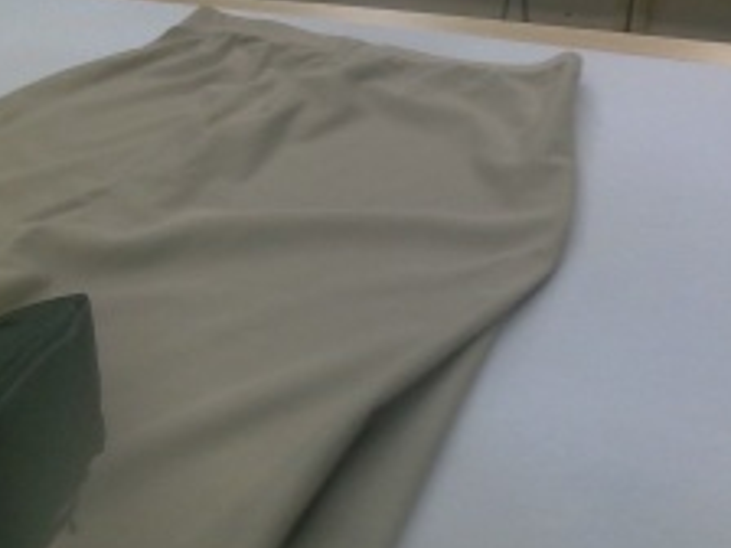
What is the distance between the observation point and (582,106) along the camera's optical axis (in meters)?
0.38

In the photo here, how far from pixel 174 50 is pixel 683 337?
14.47 inches

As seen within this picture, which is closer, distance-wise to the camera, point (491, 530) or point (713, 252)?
point (491, 530)

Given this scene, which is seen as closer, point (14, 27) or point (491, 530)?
point (491, 530)

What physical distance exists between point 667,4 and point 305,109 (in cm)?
130.3

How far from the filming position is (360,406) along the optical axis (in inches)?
8.05

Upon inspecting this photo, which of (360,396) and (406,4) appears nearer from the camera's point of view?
(360,396)

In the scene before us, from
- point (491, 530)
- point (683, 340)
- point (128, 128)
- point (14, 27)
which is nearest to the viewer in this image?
point (491, 530)

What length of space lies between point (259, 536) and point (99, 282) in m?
0.13

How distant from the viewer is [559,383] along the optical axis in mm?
210

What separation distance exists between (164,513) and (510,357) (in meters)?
0.11

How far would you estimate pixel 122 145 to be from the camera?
1.152ft

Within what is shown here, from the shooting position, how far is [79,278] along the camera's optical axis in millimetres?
257

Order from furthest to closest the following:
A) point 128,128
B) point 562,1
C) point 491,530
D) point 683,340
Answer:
point 562,1 > point 128,128 > point 683,340 > point 491,530

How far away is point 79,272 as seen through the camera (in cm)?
26.1

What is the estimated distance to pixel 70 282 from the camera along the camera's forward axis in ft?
0.84

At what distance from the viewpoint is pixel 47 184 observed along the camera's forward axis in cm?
32.0

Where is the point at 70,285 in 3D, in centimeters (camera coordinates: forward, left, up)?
(25.5, 10.7, -0.4)

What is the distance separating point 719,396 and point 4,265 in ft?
0.81

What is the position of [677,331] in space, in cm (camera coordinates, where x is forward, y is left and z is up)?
(22.8, -10.0, -1.8)

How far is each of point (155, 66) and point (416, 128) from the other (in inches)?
7.41

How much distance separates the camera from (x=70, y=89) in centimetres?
41.6

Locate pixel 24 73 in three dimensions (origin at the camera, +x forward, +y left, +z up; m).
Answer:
(0.442, 0.214, 0.126)
